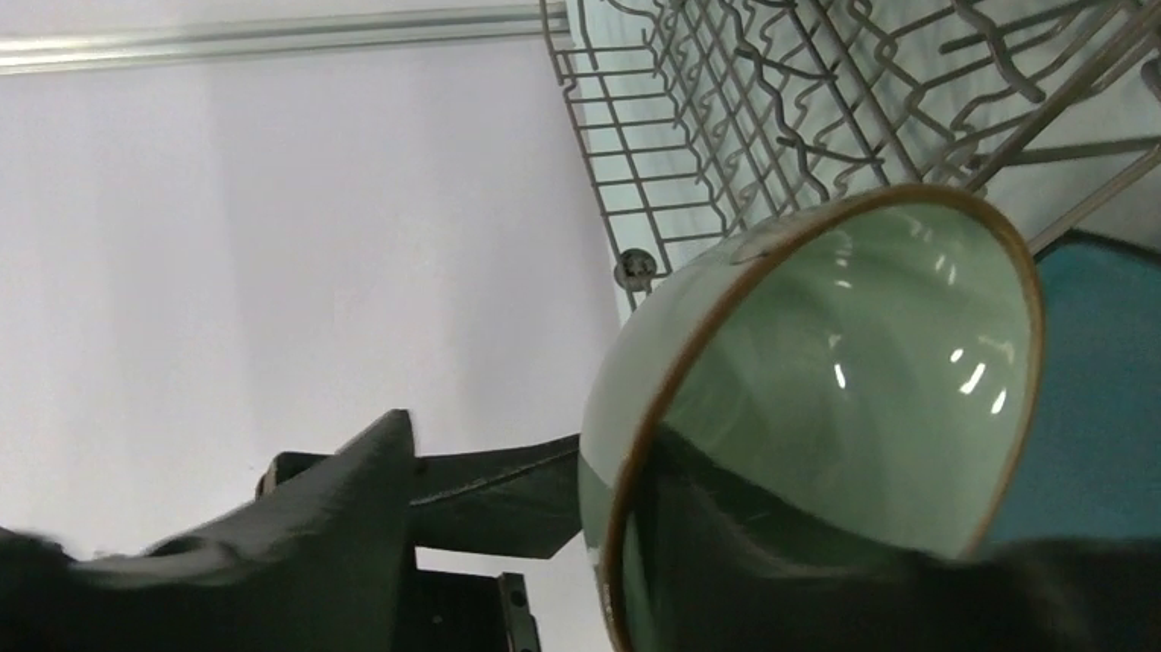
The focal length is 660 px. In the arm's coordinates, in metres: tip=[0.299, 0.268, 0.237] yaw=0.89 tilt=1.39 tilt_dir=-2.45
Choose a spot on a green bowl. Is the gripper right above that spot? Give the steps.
Green bowl: pixel (815, 421)
Going straight down, the gripper lands at: (853, 376)
Offset right in the picture: about 0.002 m
Offset up in the picture: about -0.012 m
Picture right, in the arm's axes = (cos(yaw), sin(yaw)) = (cos(0.89), sin(0.89)) = (0.629, 0.777)
Picture up, in the arm's axes = (-sin(yaw), cos(yaw)) = (-0.777, 0.629)
Move = offset right * picture right + offset up * picture up = 0.002 * (0.629, 0.777) + (-0.012) * (-0.777, 0.629) = (0.011, -0.006) m
Goal = tip + move = (0.299, 0.268) + (0.011, -0.006) = (0.310, 0.262) m
Length of the move = sqrt(0.011^2 + (-0.006)^2) = 0.013 m
Lined up (within 0.02 m)? 0.013 < 0.02, so yes
